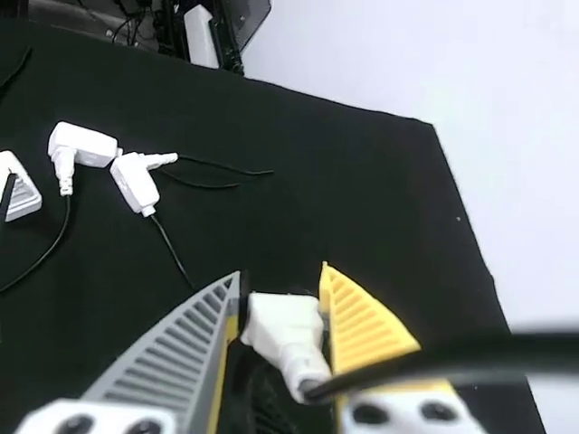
depth from camera for the surface at (204, 174)
Roughly is fine. 41 centimetres
Which lies at a shorter distance from the camera: the white two-prong plug near (285, 339) or the surface at (360, 283)? The white two-prong plug near (285, 339)
For this photo, is the surface at (55, 331) or the surface at (158, 220) closer to the camera? The surface at (55, 331)
Distance between the surface at (360, 283) and the white two-prong plug near (285, 339) please
Roughly is fine. 38 centimetres
